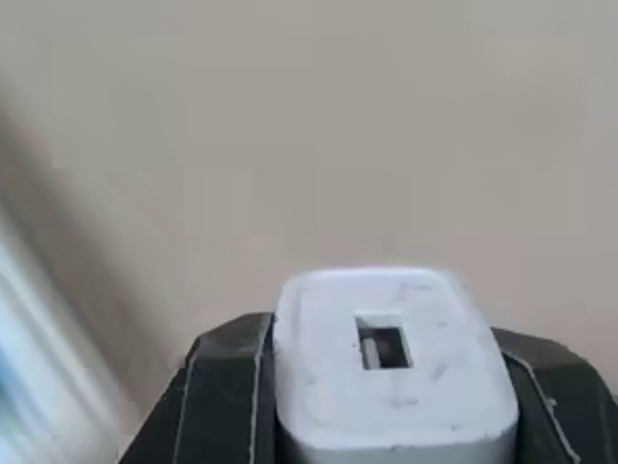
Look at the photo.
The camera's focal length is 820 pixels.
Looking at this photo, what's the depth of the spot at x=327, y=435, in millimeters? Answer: ~70 millimeters
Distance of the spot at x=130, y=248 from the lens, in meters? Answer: ~0.192 meters
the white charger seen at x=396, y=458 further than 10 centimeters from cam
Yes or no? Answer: no
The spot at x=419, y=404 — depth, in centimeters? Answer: ~7.3 centimeters
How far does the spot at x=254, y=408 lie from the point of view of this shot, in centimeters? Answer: ~7.2 centimeters
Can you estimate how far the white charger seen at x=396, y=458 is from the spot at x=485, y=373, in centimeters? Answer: ~1.3 centimeters
